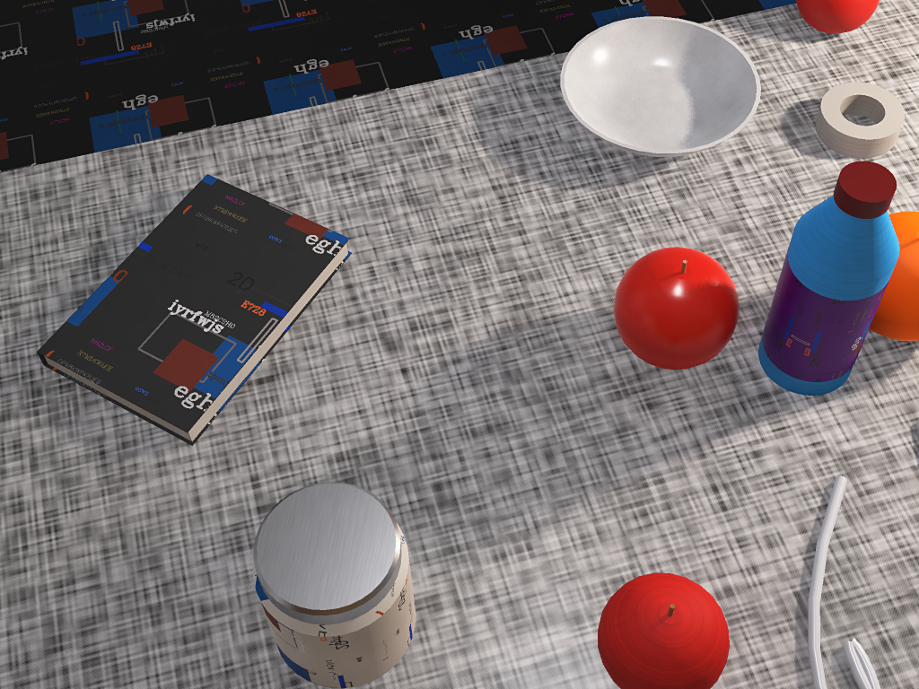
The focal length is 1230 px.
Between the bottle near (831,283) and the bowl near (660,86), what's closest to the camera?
Closer: the bottle

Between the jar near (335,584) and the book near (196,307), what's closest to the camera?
Closer: the jar

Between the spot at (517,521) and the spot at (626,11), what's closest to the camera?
Closer: the spot at (517,521)

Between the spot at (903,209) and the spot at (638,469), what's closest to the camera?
Closer: the spot at (638,469)

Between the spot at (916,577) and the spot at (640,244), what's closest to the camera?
Closer: the spot at (916,577)

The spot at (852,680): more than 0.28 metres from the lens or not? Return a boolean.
True

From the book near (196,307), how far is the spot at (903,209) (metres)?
Approximately 0.486 metres.

